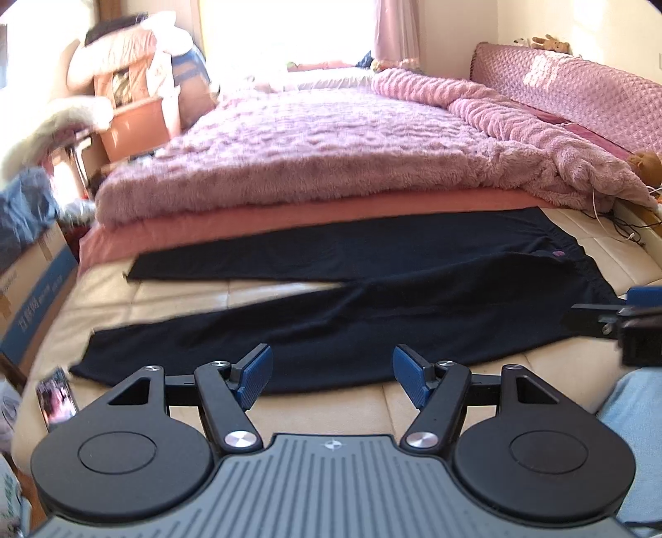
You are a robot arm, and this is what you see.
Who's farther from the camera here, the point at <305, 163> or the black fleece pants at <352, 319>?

point at <305, 163>

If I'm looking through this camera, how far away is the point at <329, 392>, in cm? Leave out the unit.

33

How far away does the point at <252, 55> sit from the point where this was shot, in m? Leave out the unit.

1.90

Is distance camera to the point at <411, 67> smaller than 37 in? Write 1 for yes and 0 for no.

0

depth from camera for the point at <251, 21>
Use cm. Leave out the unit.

171

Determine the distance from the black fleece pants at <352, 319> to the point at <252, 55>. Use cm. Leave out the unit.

243

